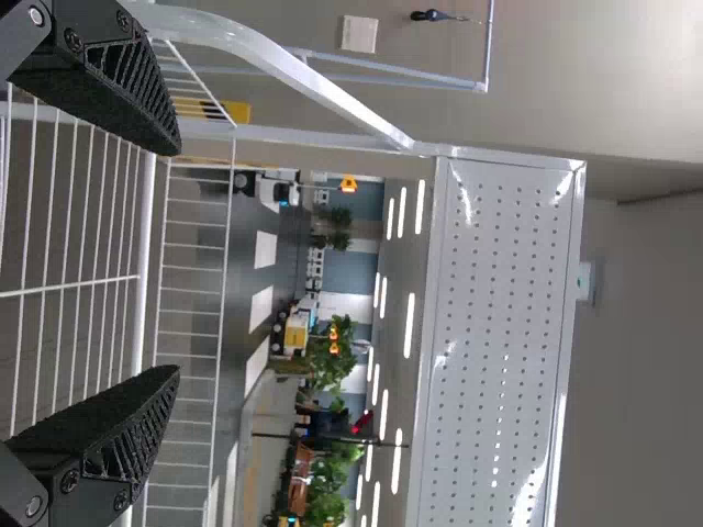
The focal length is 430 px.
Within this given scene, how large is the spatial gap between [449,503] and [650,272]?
6.562 feet

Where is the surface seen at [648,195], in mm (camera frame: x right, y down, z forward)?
(1438, -307, 2063)

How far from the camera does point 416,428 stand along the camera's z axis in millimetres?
532

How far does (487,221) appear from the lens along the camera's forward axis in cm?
53.0

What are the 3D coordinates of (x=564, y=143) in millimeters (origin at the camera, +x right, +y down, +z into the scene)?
(765, -417, 1537)

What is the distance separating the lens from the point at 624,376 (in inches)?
84.16

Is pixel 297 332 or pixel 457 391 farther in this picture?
pixel 297 332

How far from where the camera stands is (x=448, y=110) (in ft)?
5.03

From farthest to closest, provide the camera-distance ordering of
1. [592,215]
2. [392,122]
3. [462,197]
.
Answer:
[592,215], [392,122], [462,197]

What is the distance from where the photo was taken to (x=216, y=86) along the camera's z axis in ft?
5.01

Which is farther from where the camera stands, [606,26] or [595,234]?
[595,234]

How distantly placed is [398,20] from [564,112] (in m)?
0.68

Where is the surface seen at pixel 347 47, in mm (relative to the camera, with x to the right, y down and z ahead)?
(-11, -749, 1517)

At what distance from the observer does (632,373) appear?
208.9cm

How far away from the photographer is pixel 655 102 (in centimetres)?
153.6

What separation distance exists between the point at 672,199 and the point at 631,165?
518 millimetres

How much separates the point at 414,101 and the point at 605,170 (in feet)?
2.82

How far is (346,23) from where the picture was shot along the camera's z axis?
1.51 meters

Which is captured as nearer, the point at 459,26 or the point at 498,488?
the point at 498,488

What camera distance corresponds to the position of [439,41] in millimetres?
1529

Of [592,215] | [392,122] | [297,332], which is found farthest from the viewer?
[297,332]

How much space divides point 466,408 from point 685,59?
1.71 m

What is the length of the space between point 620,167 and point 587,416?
1.47 m
